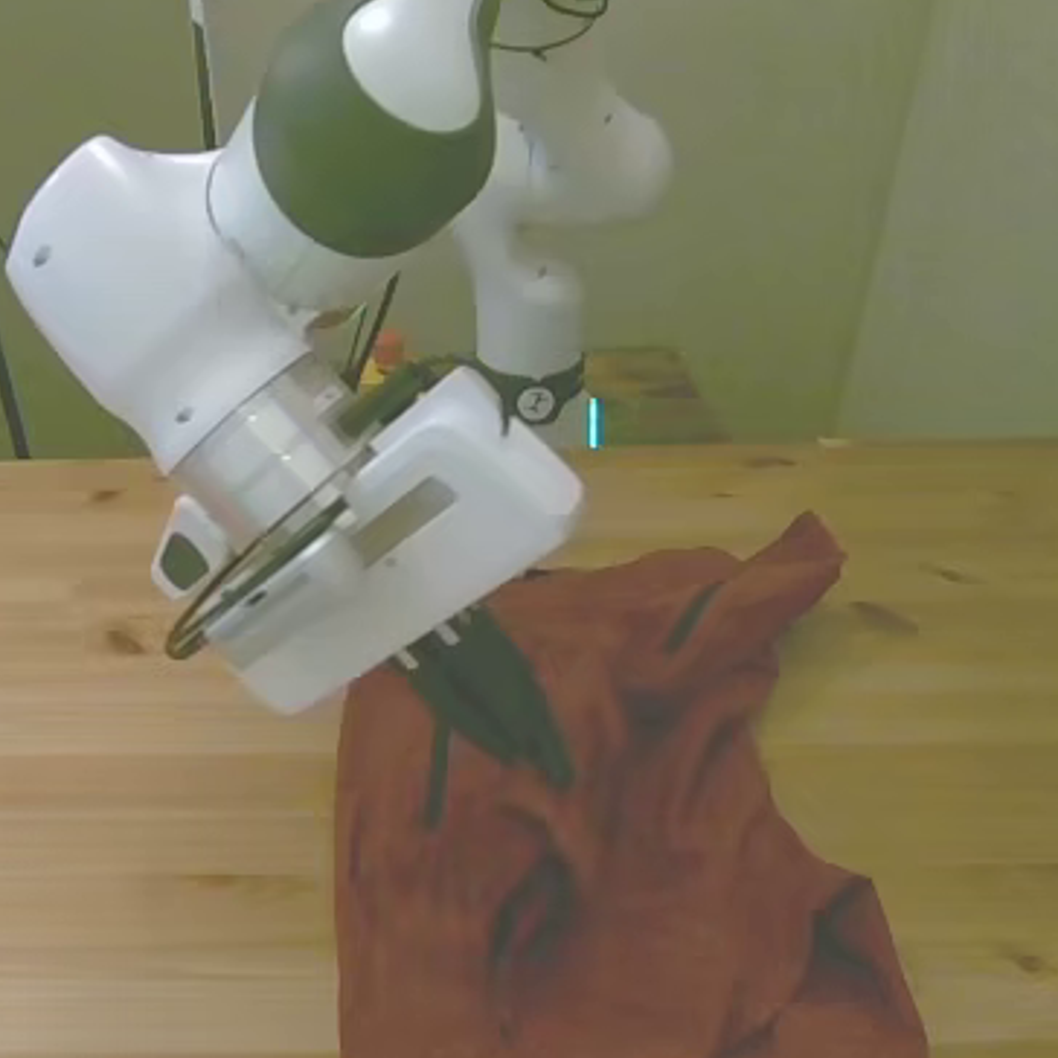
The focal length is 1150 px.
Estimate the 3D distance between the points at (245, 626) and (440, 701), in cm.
10.0
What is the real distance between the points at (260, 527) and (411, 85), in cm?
18.4
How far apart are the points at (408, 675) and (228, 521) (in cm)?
11.3
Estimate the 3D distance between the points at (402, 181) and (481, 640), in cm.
19.8
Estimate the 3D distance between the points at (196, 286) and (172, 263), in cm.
1.3
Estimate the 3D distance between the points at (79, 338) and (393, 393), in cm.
13.1
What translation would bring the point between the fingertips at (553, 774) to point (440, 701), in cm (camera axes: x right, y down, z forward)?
-5.3, -3.5, -0.6
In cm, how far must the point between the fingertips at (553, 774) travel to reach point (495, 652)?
6.9
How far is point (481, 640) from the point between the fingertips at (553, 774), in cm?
7.9
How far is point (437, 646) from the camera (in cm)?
51.4
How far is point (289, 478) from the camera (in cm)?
47.2
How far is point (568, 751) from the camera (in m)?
0.533
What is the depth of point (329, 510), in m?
0.491
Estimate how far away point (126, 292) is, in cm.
46.2
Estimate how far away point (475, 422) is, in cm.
45.2
